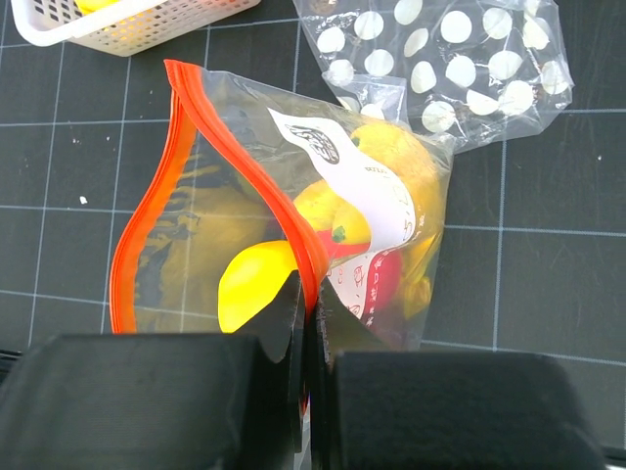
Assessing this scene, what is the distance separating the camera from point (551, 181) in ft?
1.11

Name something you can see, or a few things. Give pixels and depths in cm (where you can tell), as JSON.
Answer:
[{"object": "orange-red zipper", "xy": [147, 215]}, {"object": "dotted bag", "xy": [470, 58], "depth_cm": 34.9}, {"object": "zip-top bag", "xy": [294, 196]}, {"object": "white label", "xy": [362, 187]}]

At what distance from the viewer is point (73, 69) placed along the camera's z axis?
1.572 feet

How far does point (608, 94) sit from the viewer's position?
33.2 cm

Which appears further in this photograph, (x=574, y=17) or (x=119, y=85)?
(x=119, y=85)

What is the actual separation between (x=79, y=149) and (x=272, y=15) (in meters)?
0.28

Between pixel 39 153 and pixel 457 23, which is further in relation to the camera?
pixel 39 153

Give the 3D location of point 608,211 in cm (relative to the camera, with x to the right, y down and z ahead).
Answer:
(25.4, -1.9, 32.7)

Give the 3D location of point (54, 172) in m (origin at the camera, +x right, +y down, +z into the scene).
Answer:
(-0.326, -0.077, 0.475)

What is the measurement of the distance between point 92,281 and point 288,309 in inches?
17.05

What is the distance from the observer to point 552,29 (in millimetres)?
338

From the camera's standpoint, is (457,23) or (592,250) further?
(457,23)

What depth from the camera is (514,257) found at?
34.2 cm

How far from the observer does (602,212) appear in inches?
12.90

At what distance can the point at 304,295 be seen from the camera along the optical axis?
0.356ft

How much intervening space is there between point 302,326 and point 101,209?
1.436 feet

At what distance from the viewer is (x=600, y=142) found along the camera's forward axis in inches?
13.06

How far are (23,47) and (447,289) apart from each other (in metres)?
0.61
